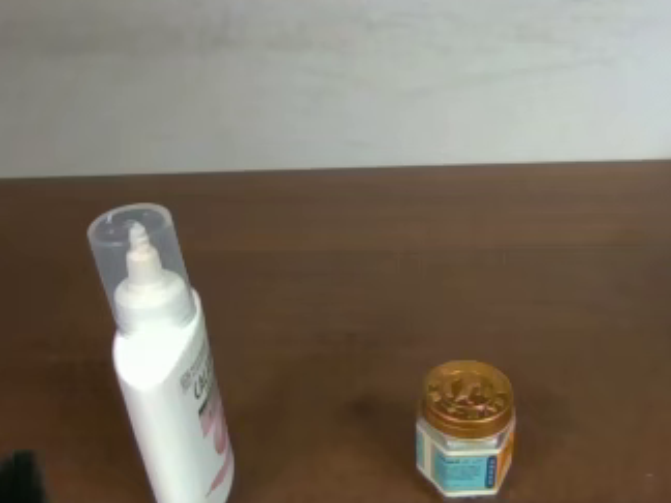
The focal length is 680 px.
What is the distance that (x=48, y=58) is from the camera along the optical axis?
59.9 cm

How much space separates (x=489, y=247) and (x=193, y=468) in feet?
0.938

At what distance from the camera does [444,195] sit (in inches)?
22.31

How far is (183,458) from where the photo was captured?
26.9 cm

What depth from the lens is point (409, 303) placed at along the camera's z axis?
434 millimetres

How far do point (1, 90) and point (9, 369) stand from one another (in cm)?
31.8

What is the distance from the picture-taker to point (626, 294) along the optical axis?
16.64 inches

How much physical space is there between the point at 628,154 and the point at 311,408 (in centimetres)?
41.1

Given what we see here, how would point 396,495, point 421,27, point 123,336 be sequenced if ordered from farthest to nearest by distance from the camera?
point 421,27
point 396,495
point 123,336

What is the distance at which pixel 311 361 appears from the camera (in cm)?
39.1

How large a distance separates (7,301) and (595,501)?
391mm

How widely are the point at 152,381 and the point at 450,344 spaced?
201mm

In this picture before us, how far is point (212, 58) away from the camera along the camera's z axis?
58.5 cm

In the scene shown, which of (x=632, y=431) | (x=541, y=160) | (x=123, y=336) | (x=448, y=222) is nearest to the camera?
(x=123, y=336)

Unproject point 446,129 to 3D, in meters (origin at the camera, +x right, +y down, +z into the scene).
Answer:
(0.101, -0.110, 0.602)

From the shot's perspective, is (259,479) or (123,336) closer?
(123,336)

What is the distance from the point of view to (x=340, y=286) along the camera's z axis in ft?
1.499

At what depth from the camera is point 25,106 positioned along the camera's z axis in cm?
62.4

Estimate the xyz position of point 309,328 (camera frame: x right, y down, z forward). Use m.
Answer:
(-0.015, 0.047, 0.417)

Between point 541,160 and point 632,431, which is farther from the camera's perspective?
point 541,160

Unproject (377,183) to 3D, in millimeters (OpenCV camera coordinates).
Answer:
(39, -61, 596)

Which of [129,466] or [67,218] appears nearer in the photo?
[129,466]

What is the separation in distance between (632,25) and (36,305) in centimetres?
50.8
